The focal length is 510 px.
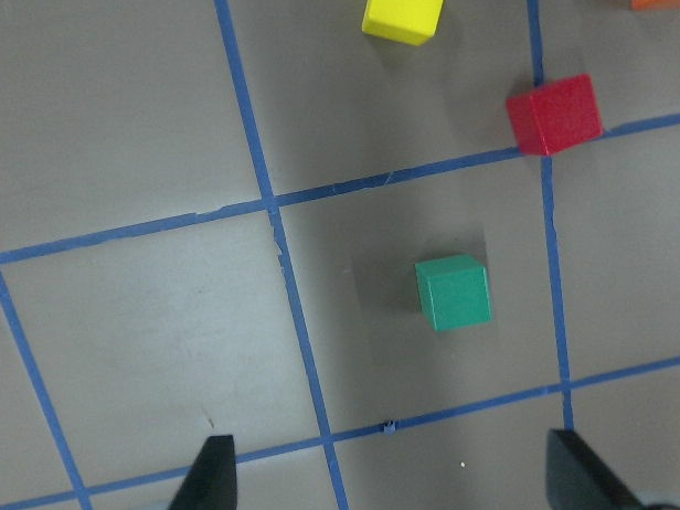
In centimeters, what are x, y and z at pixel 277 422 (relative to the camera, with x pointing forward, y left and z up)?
(51.1, 6.2, -16.7)

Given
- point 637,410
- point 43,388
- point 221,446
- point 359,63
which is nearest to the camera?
point 221,446

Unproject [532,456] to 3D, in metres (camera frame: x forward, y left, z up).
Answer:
(0.536, -0.204, -0.213)

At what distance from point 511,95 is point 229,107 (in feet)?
0.842

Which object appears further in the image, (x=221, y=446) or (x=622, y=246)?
(x=622, y=246)

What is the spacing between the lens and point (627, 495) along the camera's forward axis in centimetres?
11.0

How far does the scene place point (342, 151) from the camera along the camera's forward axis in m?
0.469

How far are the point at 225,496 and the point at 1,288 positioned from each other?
43.9 centimetres

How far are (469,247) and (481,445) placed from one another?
21.0cm

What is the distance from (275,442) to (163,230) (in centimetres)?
23.6

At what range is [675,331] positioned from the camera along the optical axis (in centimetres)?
52.2

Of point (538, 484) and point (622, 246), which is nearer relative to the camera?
point (622, 246)

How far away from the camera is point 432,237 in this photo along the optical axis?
48.8 cm

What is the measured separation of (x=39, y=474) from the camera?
0.505 meters

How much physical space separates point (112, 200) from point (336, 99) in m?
0.221

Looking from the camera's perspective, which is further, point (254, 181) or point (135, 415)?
point (135, 415)

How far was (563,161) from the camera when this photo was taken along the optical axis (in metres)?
0.484

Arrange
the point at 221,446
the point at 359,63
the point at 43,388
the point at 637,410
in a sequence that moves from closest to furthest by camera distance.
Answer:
the point at 221,446
the point at 359,63
the point at 43,388
the point at 637,410

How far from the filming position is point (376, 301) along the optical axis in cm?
49.6

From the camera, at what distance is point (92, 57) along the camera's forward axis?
1.448 feet

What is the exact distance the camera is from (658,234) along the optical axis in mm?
502

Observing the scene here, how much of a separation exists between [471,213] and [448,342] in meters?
0.130

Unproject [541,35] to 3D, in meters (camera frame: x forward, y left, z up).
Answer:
(0.462, -0.182, 0.198)
